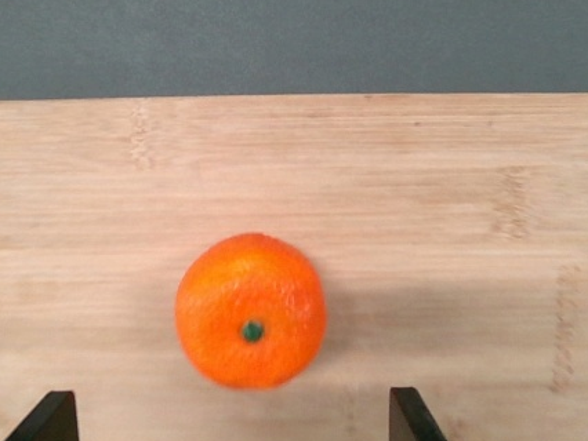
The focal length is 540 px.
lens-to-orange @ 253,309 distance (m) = 0.218
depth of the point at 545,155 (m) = 0.266
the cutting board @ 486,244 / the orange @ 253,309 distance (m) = 0.126
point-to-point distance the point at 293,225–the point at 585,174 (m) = 0.146
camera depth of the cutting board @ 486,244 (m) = 0.271
